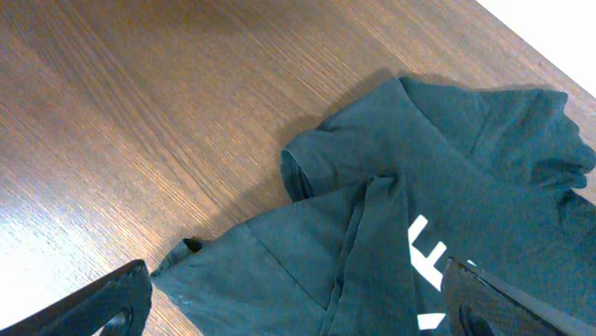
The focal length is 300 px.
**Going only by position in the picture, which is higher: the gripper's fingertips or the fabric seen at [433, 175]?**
the fabric seen at [433, 175]

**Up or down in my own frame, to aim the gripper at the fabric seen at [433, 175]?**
down

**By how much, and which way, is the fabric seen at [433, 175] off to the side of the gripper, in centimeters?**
right by 14.7

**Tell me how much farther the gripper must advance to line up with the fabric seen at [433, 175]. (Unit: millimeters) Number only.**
219

